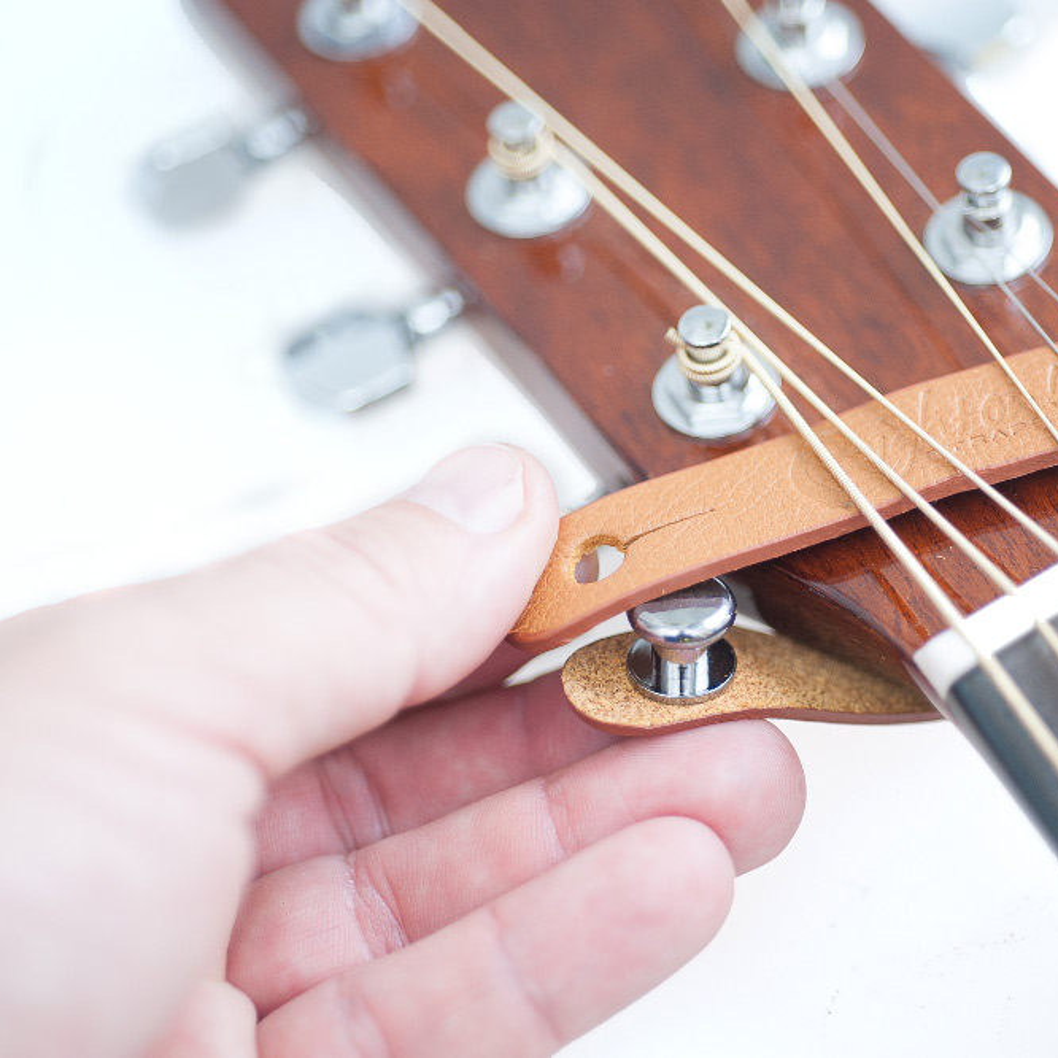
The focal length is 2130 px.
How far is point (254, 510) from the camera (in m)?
0.33
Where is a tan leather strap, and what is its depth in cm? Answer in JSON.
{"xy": [815, 509], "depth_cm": 23.3}
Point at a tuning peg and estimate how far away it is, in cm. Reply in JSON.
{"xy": [366, 351], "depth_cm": 26.8}
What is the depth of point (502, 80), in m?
0.28
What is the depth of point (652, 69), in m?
0.28
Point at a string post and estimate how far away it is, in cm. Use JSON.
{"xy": [523, 178], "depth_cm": 26.5}
